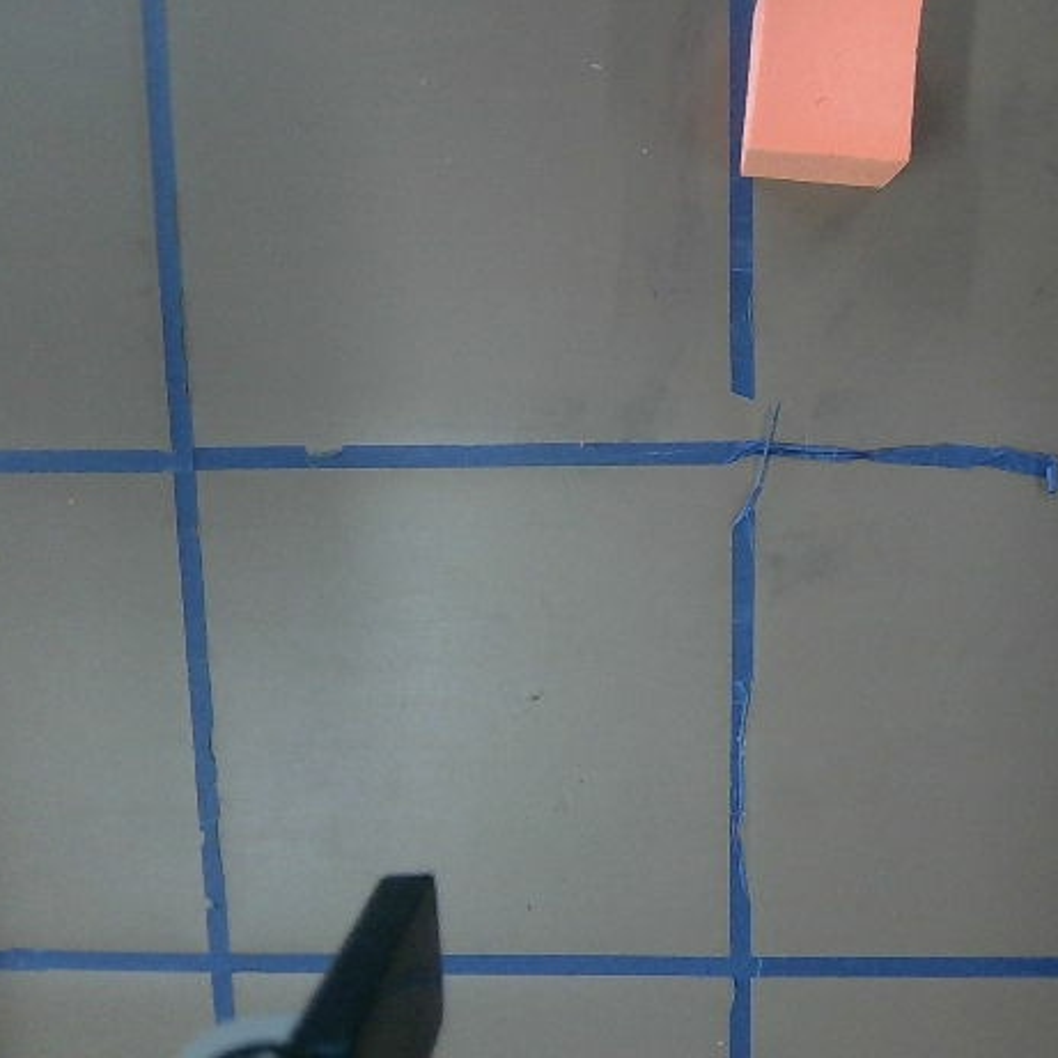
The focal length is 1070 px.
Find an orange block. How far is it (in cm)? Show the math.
Position in the image: (834, 53)
Edges: (751, 71), (915, 85)
Apparent span = √((915 - 751)² + (85 - 71)²) = 165 px
Physical span ≈ 5.9 cm
Distance = focal length · physical span / apparent span = 1070 · 5.9 / 165 = 38.3 cm
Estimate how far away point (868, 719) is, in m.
0.477
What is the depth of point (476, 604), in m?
0.474
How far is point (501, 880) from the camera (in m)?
0.493
